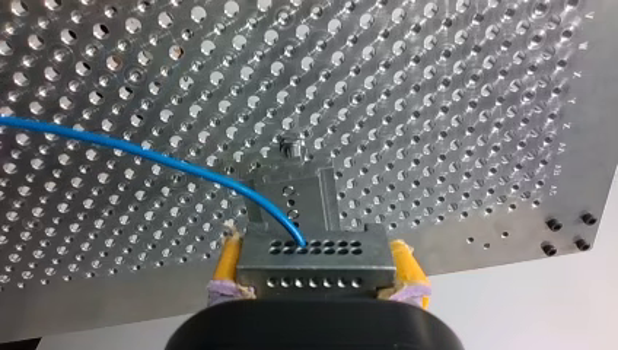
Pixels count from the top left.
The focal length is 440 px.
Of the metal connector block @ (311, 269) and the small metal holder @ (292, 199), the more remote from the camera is the small metal holder.
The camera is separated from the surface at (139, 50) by 0.274 meters.
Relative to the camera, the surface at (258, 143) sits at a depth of 0.318 meters.
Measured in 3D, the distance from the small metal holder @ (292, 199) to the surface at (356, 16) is 0.134 meters.
